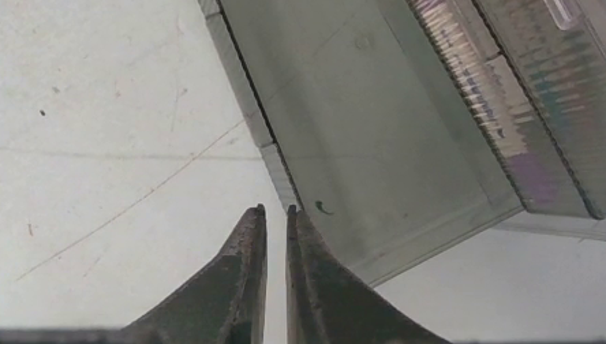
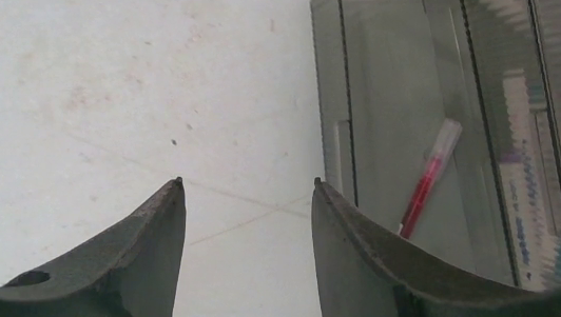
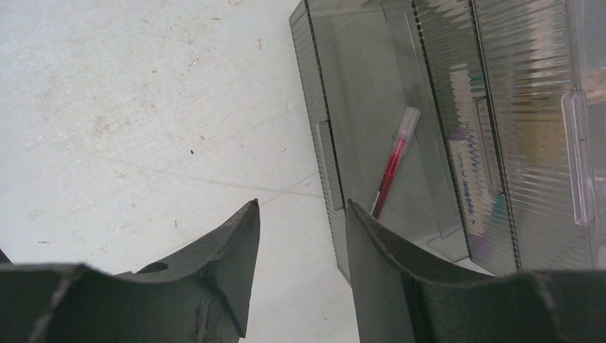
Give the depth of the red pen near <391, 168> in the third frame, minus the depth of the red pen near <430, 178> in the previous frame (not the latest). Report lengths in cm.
-4.5
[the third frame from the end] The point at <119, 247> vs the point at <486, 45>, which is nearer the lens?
point at <486, 45>
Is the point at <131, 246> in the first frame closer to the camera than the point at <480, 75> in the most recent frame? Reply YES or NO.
NO
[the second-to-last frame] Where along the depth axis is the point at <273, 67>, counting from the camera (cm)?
31.1
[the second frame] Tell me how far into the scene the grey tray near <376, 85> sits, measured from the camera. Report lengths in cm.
33.1
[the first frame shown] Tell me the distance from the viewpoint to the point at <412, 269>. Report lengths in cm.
35.5
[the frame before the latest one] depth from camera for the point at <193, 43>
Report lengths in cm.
29.6
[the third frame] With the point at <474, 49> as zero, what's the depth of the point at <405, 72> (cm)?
10.1
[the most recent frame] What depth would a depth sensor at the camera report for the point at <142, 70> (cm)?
23.1
